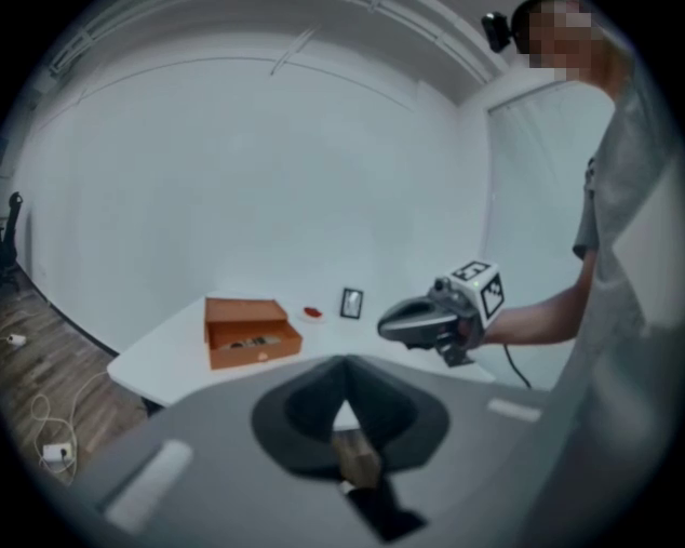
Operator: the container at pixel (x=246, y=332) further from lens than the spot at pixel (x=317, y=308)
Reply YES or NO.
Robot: NO
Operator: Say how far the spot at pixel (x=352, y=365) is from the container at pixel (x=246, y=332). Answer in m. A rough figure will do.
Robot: The distance is about 0.46 m.
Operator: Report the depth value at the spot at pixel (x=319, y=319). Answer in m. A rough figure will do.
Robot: I'd estimate 0.71 m.
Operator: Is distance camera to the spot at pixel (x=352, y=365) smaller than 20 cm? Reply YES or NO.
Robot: YES
